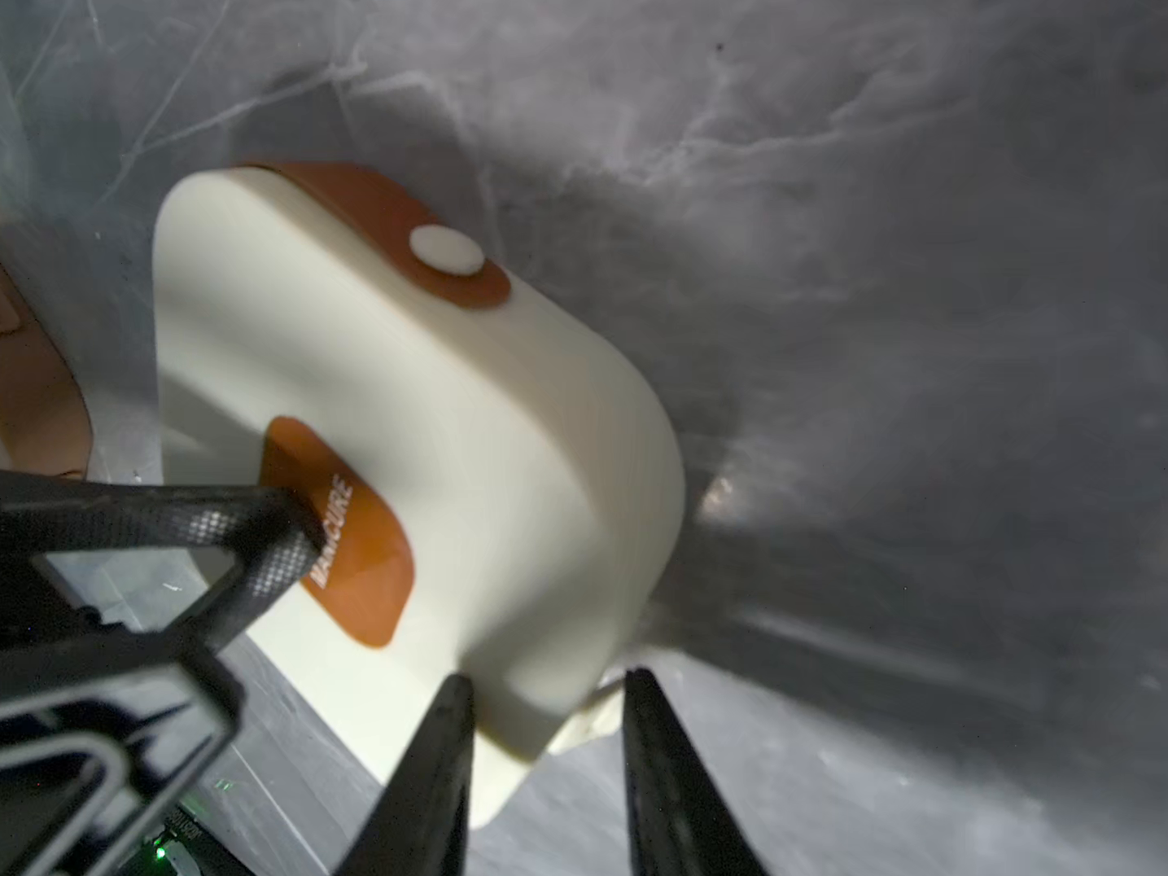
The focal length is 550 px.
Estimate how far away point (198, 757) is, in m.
0.072
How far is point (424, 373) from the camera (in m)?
0.076
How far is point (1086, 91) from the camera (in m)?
0.054
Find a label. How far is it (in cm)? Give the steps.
Pixel: (360, 579)
Opposite edges: (294, 418), (388, 642)
Span in the image = sqrt((388 - 294)^2 + (642 - 418)^2) = 243 px
Physical span: about 4.2 cm
Distance = focal length * physical span / span in the image = 550 * 4.2 / 243 = 9.5 cm
